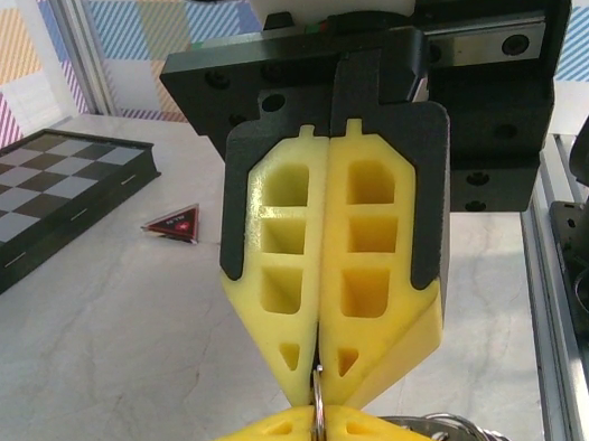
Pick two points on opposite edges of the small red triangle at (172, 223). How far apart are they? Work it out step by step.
True size ≈ 5.3 cm
Edges: (148, 223), (198, 223)
Size in pixels = 198 - 148 = 50 px
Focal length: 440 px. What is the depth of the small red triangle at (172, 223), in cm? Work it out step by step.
Depth = focal length · true size / size in pixels = 440 · 5.3 / 50 = 46.6 cm
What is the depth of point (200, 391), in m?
0.31
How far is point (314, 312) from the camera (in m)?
0.10
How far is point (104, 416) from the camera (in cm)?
29.4
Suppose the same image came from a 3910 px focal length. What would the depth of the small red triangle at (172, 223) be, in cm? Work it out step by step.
Depth = focal length · true size / size in pixels = 3910 · 5.3 / 50 = 414.5 cm
